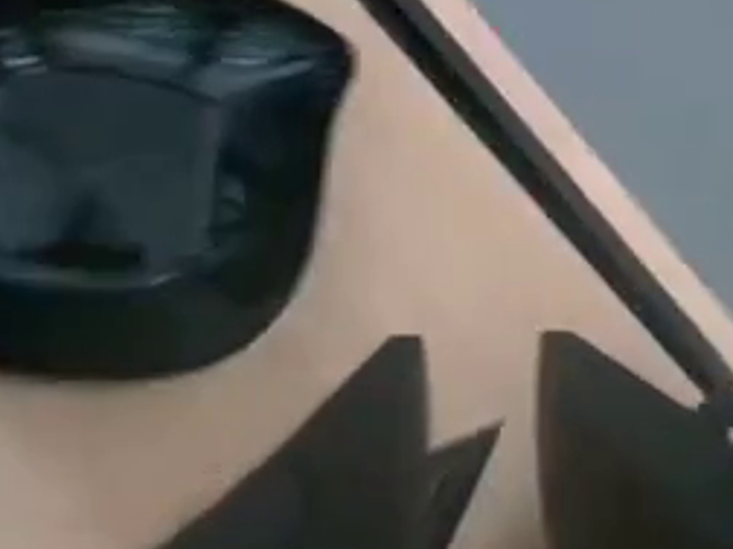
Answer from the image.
Input: How far from the camera would you say the spot at pixel column 728, row 149 is in cm? Reply in plain English.
Output: Depth: 128 centimeters.
Input: How far from the camera would you say the rounded plate at pixel column 71, row 161 is in cm? Reply in plain English.
Output: Depth: 18 centimeters.
Input: How far from the camera would you say the spot at pixel column 280, row 373 is in cm? Reply in plain English.
Output: Depth: 22 centimeters.
Input: How far from the camera would you say the spot at pixel column 687, row 419 is in cm? Reply in plain English.
Output: Depth: 8 centimeters.
Input: How far from the camera would you say the spot at pixel column 18, row 140 is in cm? Reply in plain English.
Output: Depth: 18 centimeters.
Input: How far from the camera would you say the spot at pixel column 597, row 36 is in cm? Reply in plain English.
Output: Depth: 123 centimeters.
